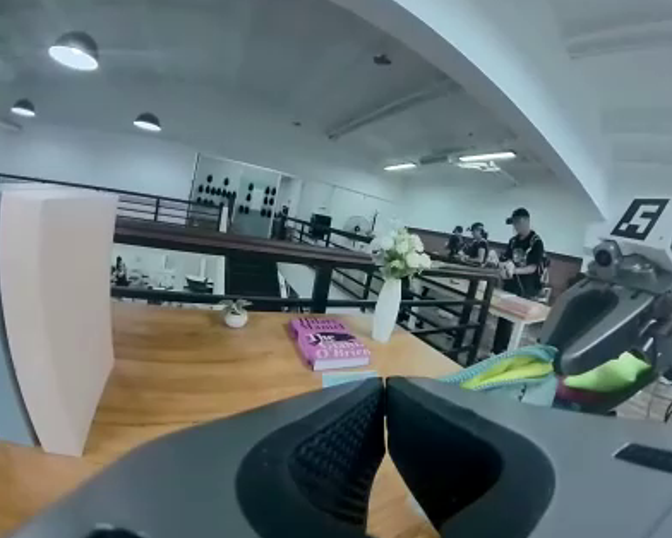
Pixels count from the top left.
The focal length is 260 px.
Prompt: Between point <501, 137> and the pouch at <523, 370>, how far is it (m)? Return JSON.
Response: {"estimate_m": 5.21}

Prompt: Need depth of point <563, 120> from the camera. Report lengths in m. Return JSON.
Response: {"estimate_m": 1.62}

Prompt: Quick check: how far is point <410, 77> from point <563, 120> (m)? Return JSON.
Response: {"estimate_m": 2.18}

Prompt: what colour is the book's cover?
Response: Pinkish purple

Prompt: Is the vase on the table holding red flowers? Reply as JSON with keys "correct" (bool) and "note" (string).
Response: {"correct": false, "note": "The flowers in the vase are white with some green, not red."}

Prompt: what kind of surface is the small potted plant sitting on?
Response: A light wooden tabletop

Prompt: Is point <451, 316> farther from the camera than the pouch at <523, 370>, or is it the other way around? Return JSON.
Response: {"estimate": "point <451, 316>"}

